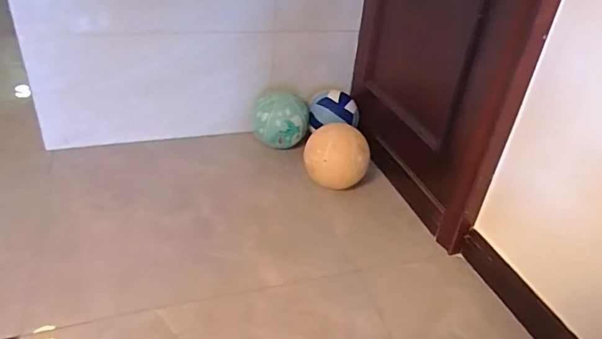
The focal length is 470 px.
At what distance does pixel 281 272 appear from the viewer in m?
1.30

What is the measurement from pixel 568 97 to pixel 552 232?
12.46 inches

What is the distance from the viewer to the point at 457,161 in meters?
1.32

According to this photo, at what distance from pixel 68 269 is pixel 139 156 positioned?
610 millimetres

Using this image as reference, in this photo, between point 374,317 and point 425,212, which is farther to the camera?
point 425,212

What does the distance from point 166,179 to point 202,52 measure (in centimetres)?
67.7

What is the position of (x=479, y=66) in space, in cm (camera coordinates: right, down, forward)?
(44.4, -25.6, 116.5)

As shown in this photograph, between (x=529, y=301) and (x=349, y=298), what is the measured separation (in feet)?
1.48

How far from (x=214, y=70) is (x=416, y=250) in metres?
1.17

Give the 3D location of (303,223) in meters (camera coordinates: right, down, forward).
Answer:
(0.009, 0.168, 1.448)

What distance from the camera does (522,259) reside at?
1178mm

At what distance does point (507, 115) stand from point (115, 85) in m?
1.42

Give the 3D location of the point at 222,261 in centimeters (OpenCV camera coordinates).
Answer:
(-21.4, 25.2, 127.8)

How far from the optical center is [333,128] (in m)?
1.47

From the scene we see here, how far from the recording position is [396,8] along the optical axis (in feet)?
5.16

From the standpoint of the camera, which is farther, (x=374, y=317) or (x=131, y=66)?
(x=131, y=66)

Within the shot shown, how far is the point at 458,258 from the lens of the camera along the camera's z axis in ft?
4.36

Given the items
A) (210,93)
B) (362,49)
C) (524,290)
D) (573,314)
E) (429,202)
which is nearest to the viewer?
(573,314)

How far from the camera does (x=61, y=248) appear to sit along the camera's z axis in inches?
48.67

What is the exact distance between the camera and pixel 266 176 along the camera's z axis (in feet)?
5.20

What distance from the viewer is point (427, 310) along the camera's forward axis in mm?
1233

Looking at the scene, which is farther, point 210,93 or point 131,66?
point 210,93

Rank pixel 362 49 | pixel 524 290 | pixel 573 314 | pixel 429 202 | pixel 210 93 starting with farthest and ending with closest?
pixel 210 93, pixel 362 49, pixel 429 202, pixel 524 290, pixel 573 314
